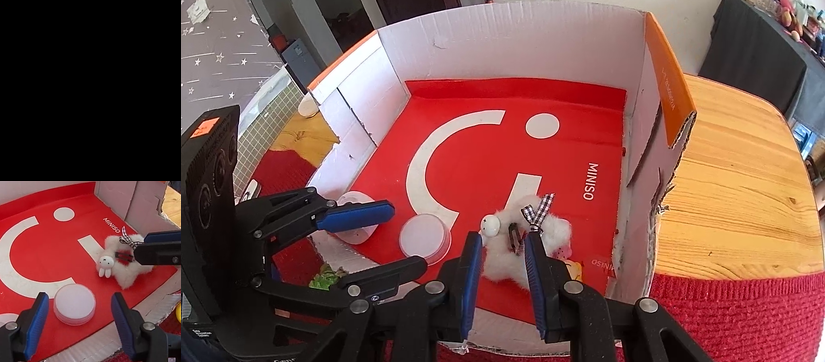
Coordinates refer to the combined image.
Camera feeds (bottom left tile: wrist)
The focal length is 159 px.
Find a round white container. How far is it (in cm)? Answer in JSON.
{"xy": [74, 305], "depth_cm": 13.5}
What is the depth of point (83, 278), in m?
0.170
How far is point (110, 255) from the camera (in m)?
0.166
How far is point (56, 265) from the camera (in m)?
0.179
